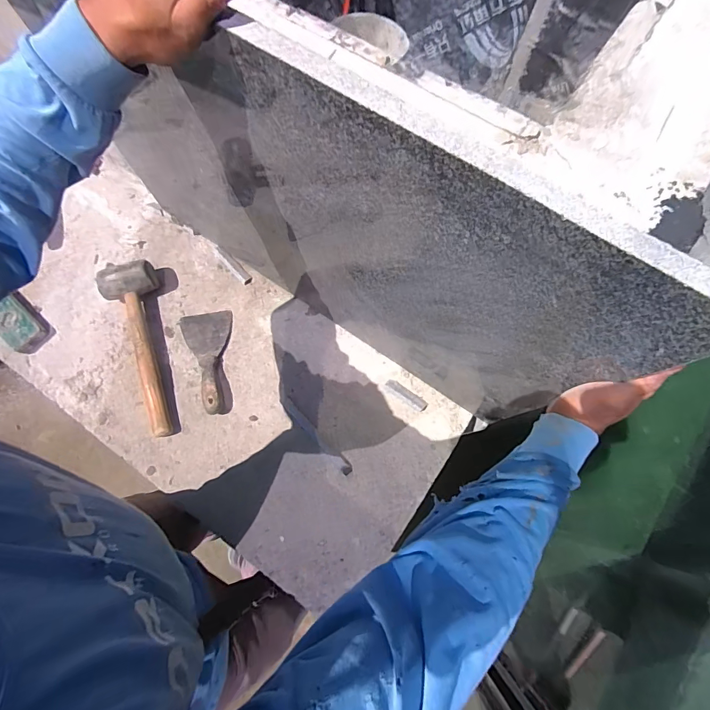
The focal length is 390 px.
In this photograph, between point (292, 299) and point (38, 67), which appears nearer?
point (38, 67)

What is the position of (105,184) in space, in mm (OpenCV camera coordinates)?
(-539, -369, 847)

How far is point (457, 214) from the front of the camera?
296 mm

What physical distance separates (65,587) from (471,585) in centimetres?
27.2

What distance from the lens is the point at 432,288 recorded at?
1.351 ft

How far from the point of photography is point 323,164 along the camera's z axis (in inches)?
13.64

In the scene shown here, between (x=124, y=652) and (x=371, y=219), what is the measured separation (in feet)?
1.19

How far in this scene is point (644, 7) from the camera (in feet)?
1.45

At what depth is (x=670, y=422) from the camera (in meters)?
0.93

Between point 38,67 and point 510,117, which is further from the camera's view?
point 510,117

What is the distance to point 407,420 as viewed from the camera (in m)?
0.71

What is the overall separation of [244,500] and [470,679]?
0.48 m

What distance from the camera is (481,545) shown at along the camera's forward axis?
31.9 cm

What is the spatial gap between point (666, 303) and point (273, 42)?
317 millimetres

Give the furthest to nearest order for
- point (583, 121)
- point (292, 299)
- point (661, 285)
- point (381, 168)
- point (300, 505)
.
1. point (292, 299)
2. point (300, 505)
3. point (583, 121)
4. point (381, 168)
5. point (661, 285)

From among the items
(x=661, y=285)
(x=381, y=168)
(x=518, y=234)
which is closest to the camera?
(x=661, y=285)

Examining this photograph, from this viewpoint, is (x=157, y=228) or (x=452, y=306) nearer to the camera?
(x=452, y=306)

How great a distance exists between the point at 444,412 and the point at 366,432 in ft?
0.48

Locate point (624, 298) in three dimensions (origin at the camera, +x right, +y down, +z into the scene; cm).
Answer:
(18.4, -3.8, 26.7)

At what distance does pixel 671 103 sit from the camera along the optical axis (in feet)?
1.31

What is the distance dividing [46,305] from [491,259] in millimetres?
867

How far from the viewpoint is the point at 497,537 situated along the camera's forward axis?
323 mm

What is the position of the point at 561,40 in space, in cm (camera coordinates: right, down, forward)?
(70.6, -107.5, 134.0)
